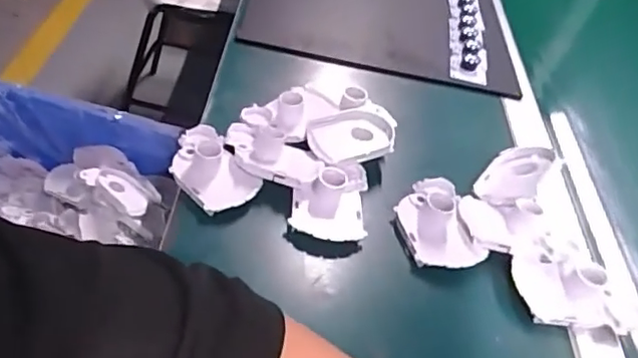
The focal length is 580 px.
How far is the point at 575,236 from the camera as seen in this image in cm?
57.6

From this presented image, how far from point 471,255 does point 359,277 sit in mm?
99

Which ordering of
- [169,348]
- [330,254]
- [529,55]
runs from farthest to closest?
[529,55] > [330,254] > [169,348]

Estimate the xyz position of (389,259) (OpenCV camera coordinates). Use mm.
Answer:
(61, 73, 557)

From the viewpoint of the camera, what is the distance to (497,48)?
0.823 m

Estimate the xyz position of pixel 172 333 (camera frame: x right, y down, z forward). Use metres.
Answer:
(-0.062, 0.065, 0.241)

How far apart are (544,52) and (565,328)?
140.0 cm

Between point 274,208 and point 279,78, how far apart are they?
19.8 cm

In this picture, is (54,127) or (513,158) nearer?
(513,158)

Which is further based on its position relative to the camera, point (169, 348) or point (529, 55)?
point (529, 55)

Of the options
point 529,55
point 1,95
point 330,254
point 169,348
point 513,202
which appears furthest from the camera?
point 529,55

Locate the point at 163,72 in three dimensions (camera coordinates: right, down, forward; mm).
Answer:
(-505, -344, 1828)

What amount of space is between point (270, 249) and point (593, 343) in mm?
282

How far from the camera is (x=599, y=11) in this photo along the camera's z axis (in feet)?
5.098

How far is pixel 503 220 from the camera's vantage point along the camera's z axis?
0.577 m

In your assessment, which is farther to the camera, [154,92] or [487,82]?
[154,92]

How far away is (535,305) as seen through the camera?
20.92 inches

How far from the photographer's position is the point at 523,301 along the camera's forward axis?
0.535 metres

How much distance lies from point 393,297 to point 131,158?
46.0cm

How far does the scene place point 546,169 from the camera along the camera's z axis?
61.1cm

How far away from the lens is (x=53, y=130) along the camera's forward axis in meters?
0.805

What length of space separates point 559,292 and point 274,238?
0.816 ft

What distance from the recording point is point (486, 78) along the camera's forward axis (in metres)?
0.775
